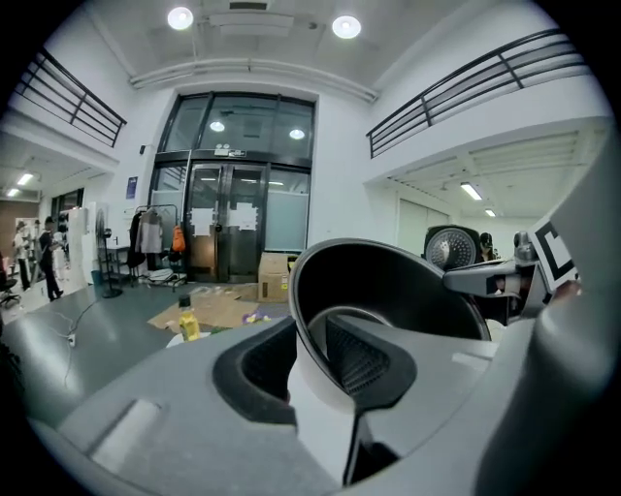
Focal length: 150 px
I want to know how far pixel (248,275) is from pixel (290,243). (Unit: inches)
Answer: 43.3
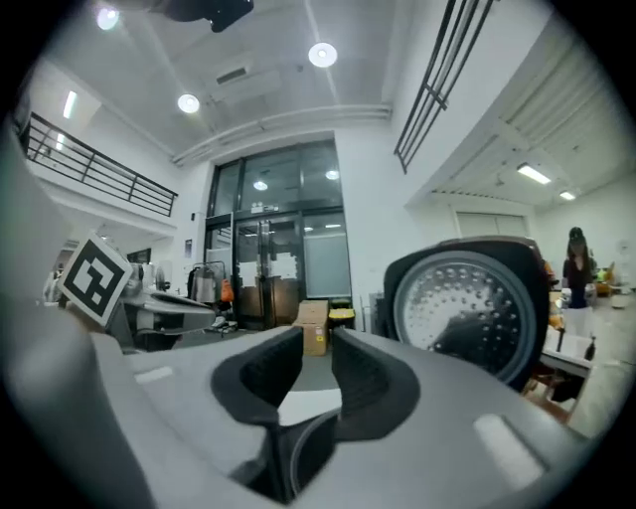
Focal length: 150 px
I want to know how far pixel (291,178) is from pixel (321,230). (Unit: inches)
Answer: 58.2
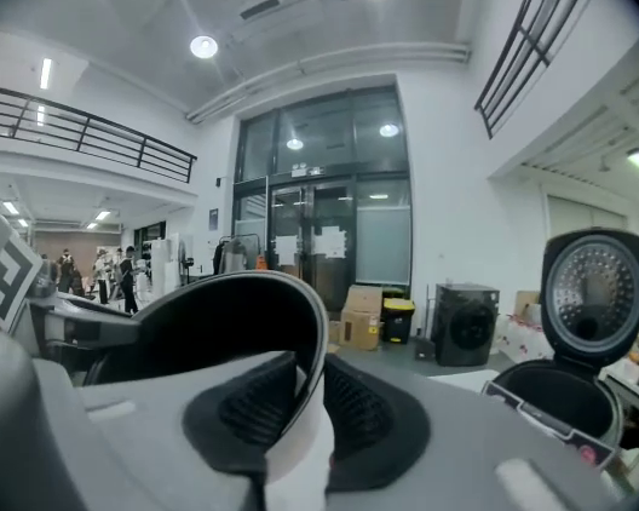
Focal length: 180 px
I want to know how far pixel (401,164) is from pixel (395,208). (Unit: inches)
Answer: 29.6
